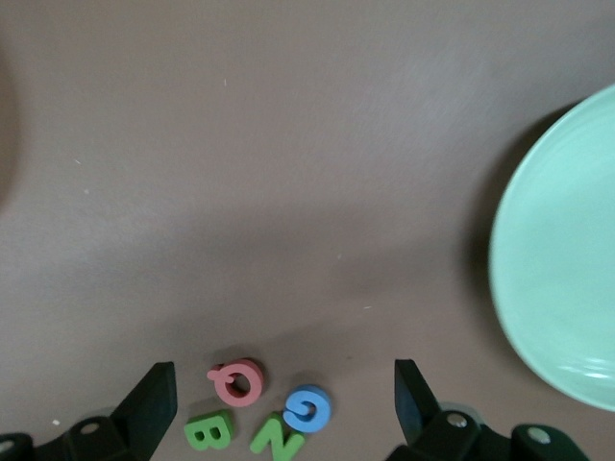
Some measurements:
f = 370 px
Question: Based on the wrist camera, what up or down move of the end effector aligns it with the green plate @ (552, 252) in inches?
Answer: Target offset 1.5 inches up.

Question: How far ahead of your fingertips is the green plate, counting only the way the gripper faces in inches?
Answer: Approx. 2.8 inches.

Question: sideways + vertical offset from gripper axis to the small green lower-case letter @ (209, 429)
Answer in inches.
Answer: Slide 2.3 inches left and 3.6 inches down.

Question: Do we move right or left to line up with the green plate?
Answer: Right, that's it.

Question: What is the remaining forward travel for the fingers to reach the small green lower-case letter @ (209, 429) in inches?
Answer: Something like 3.5 inches.

